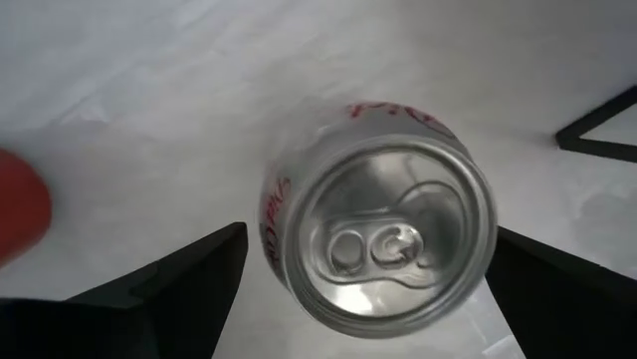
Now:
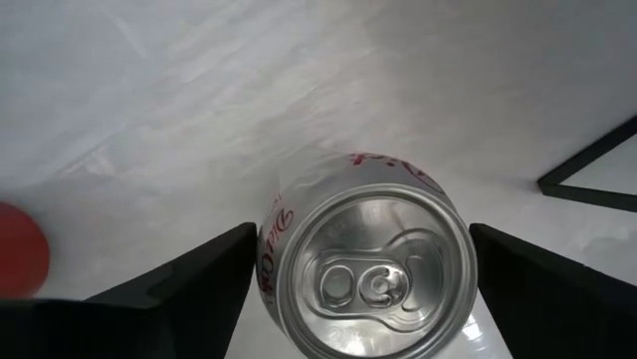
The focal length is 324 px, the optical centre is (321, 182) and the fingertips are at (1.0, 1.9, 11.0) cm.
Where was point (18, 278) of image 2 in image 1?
[20, 227]
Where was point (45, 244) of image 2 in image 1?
[46, 193]
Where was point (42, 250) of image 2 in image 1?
[43, 199]
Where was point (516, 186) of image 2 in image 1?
[531, 141]
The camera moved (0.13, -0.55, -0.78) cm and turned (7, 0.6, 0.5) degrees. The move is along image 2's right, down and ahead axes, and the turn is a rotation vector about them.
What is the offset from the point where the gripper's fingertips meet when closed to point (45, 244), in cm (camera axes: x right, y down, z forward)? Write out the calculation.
Same point in image 1: (46, 193)
Lens distortion: small
Without the rotation = (46, 193) rotated by (-7, -0.6, -0.5) degrees = (37, 236)
Parallax in x = 37 - 45 = -8 px, too small to triangulate
Depth ≈ 17.6 cm
Right of the camera ≈ -15.2 cm
Down from the camera ≈ 3.4 cm
Offset = (right, down, depth) - fingertips = (-15.2, 3.4, 17.6) - (1.0, 1.9, 11.0) = (-16.2, 1.5, 6.6) cm
Between the fingers? no
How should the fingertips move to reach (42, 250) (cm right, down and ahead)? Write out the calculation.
Same point in image 1: (43, 199)
Lens distortion: small
Without the rotation = (43, 199) rotated by (-7, -0.6, -0.5) degrees = (33, 242)
Parallax in x = 33 - 42 = -9 px, too small to triangulate
Depth ≈ 17.3 cm
Right of the camera ≈ -15.1 cm
Down from the camera ≈ 3.7 cm
Offset = (right, down, depth) - fingertips = (-15.1, 3.7, 17.3) - (1.0, 1.9, 11.0) = (-16.1, 1.8, 6.3) cm
Between the fingers? no
